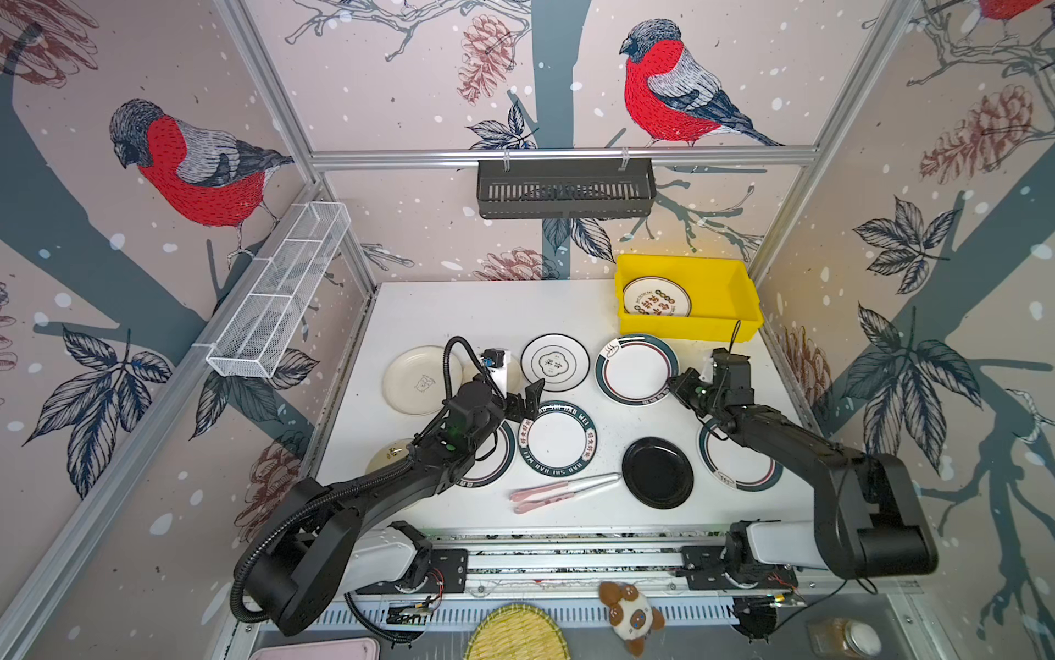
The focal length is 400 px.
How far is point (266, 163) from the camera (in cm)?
85.1
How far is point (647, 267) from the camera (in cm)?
122.1
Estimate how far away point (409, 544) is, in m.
0.628
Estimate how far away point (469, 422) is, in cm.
64.6
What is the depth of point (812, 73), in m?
0.856
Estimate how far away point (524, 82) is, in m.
0.875
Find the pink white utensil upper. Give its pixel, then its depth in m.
(516, 495), 0.821 m
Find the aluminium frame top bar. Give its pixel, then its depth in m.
(474, 162), 0.944 m
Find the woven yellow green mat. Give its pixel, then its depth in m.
(511, 625), 0.681 m
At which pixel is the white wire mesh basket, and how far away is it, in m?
(281, 281), 0.822 m
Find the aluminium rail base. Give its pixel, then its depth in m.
(565, 572), 0.754 m
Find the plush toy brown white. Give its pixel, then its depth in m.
(630, 615), 0.671 m
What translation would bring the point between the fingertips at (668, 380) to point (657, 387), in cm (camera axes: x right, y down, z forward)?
-2.2, 1.9, 1.3
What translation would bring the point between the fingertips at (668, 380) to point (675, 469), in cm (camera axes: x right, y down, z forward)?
-0.8, 18.4, -6.9
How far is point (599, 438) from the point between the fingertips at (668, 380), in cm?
21.1
